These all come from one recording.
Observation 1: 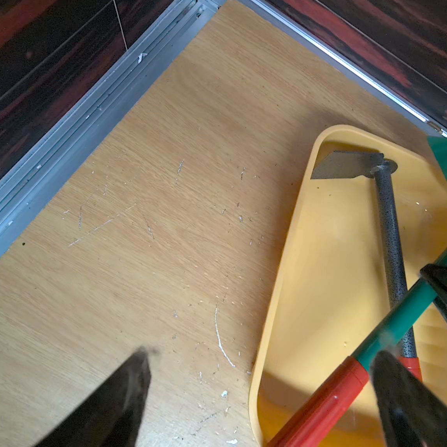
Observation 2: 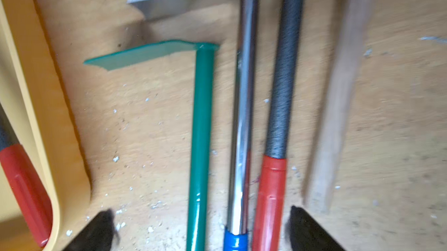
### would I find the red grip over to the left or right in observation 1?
Right.

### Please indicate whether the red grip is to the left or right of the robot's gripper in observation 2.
Left.

